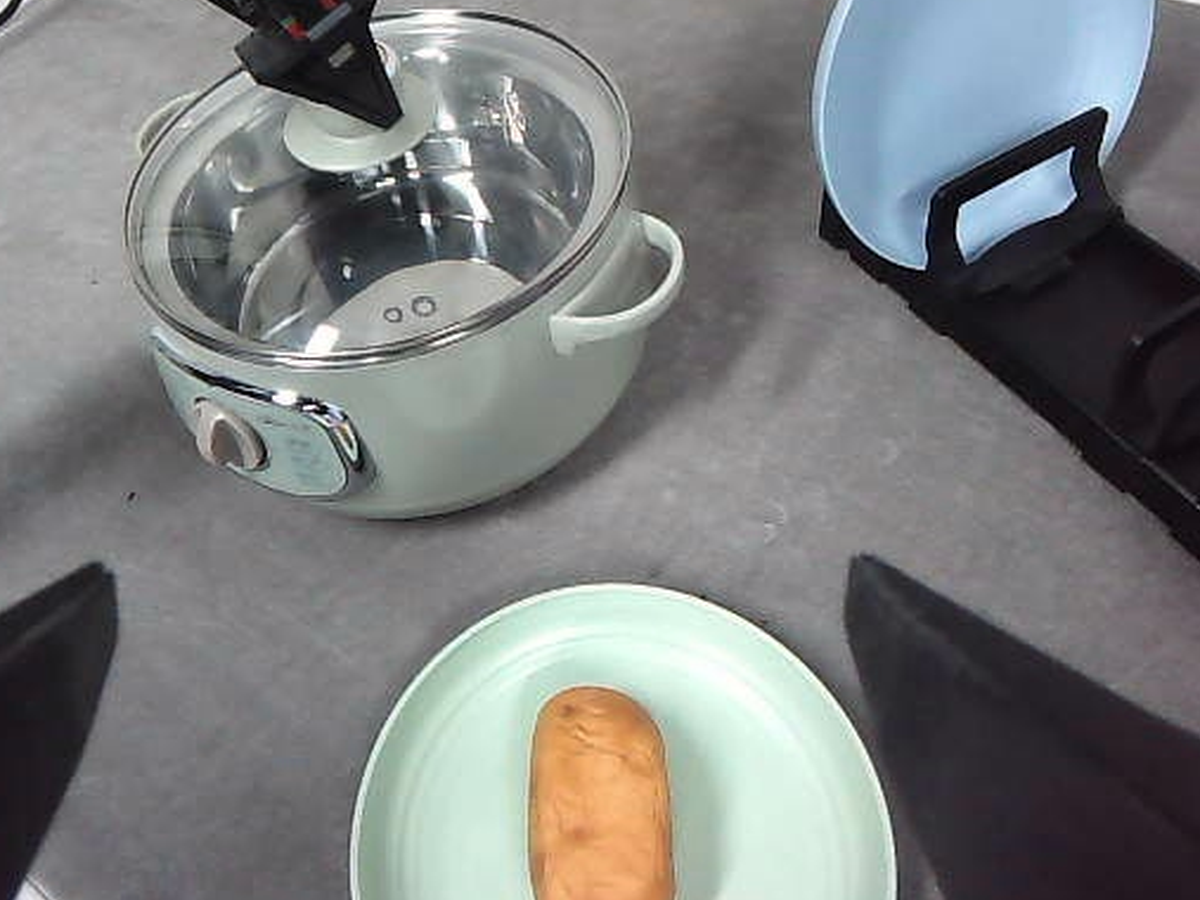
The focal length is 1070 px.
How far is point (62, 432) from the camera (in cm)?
60.5
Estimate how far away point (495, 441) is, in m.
0.471
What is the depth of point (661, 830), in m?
0.376
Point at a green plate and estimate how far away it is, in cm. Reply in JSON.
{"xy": [779, 813], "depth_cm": 41.0}
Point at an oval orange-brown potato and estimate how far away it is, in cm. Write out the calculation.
Pixel: (600, 796)
Endpoints: (531, 798), (668, 798)
Size in the image = 668 − 531 = 137 px
True size ≈ 4.9 cm
Distance = focal length × true size / size in the image = 1070 × 4.9 / 137 = 38.3 cm
